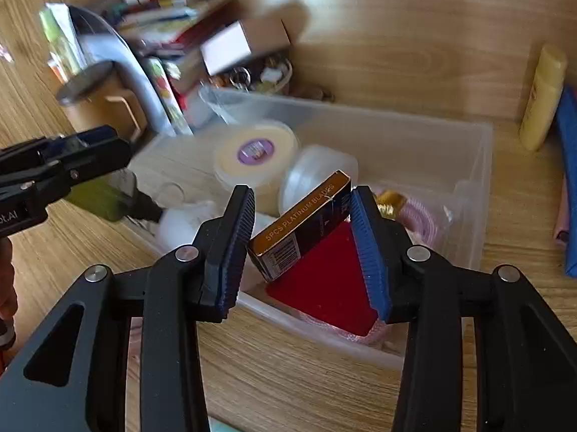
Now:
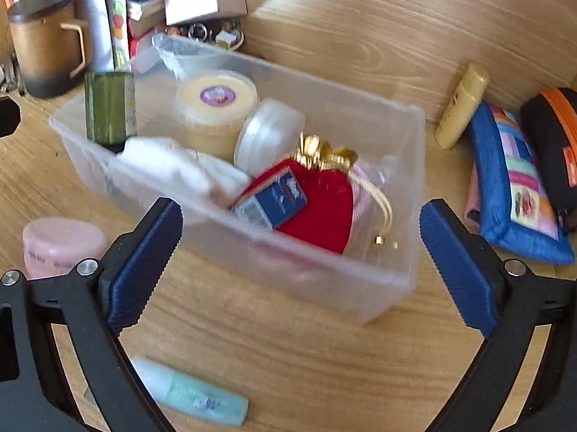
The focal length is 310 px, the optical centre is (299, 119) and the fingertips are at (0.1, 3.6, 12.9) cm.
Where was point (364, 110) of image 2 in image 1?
[423, 135]
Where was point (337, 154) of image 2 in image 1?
[381, 202]
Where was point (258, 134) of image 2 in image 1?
[299, 188]
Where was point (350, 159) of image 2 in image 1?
[395, 206]
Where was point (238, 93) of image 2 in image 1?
[276, 145]
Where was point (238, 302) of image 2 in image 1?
[289, 361]
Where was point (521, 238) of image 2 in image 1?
out of view
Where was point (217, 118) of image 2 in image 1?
[256, 177]
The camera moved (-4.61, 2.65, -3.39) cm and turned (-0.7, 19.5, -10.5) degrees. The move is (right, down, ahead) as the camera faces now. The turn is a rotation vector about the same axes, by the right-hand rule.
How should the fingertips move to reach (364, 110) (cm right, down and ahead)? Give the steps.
Match in image 1: (423, 135)
Lens distortion: too large to triangulate
Depth: about 26.8 cm
Right of the camera = (x - centre x) * depth / focal length = (364 - 299) * 26.8 / 310 = 5.6 cm
Down from the camera = (y - centre y) * depth / focal length = (110 - 119) * 26.8 / 310 = -0.8 cm
Offset = (right, down, depth) - fingertips = (5.6, -0.8, 26.8) - (0.1, 3.6, 12.9) = (5.5, -4.4, 13.9) cm
Would the fingertips close on that exact spot? no
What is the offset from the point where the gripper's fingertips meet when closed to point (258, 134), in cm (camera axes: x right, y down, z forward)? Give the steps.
Match in image 1: (299, 188)
Lens distortion: small
Corrected for the turn = (299, 188) rotated by (0.7, -19.5, 10.5) degrees = (176, 177)
Disparity in x = 176 - 258 = -82 px
Pixels from centre = 176 - 299 = -123 px
Depth = (focal length * move right - pixels from centre * move ahead) / disparity = (310 * (-4.61) - (-123) * (-3.39)) / (-82) = (-1429.1 - 416.97) / (-82) = -1846.07 / (-82) = 22.5 cm
Right of the camera = (x - centre x) * depth / focal length = (258 - 299) * 22.5 / 310 = -3.0 cm
Down from the camera = (y - centre y) * depth / focal length = (134 - 119) * 22.5 / 310 = 1.1 cm
Offset = (right, down, depth) - fingertips = (-3.0, 1.1, 22.5) - (0.1, 3.6, 12.9) = (-3.1, -2.5, 9.6) cm
Would the fingertips close on that exact spot? no
